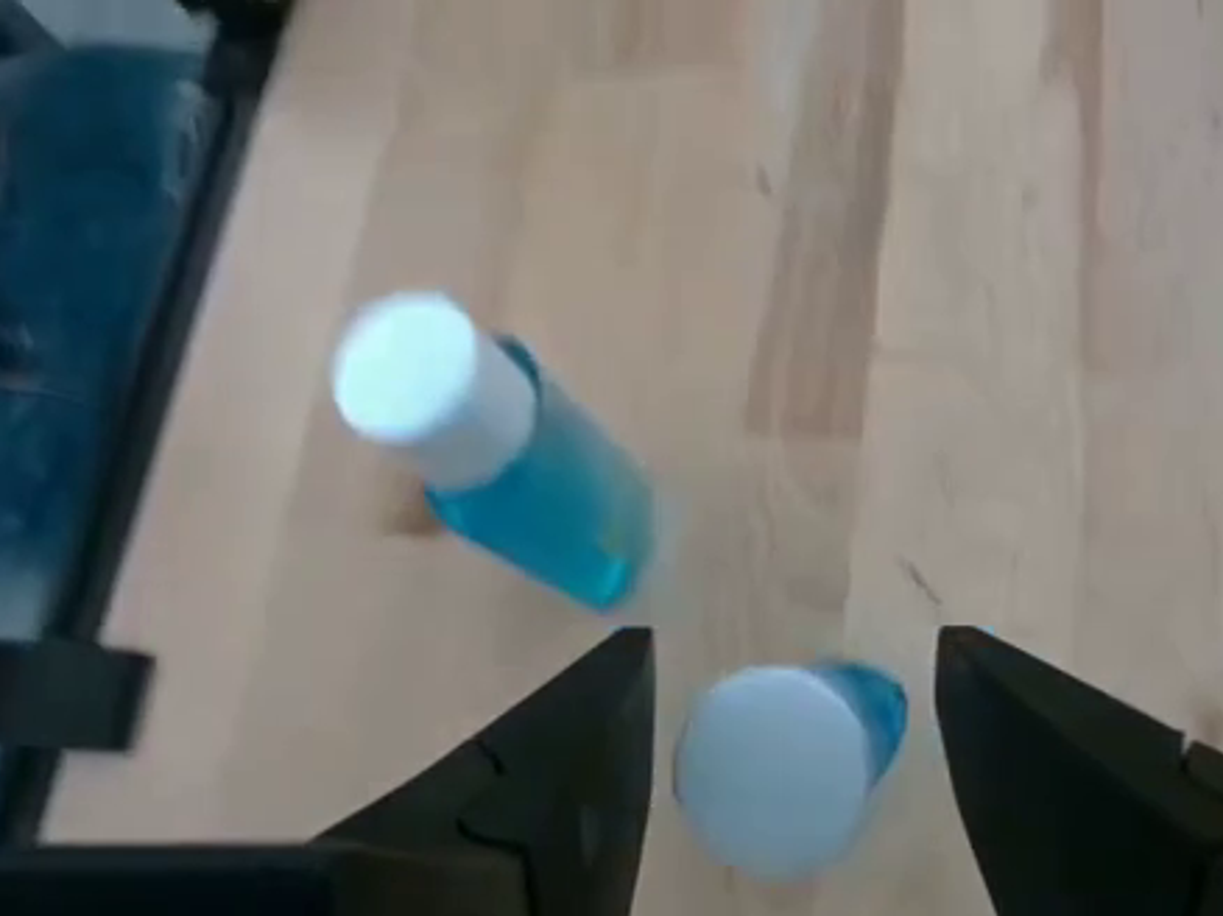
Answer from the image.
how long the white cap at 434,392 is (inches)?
1.2

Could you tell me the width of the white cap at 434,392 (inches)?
0.8

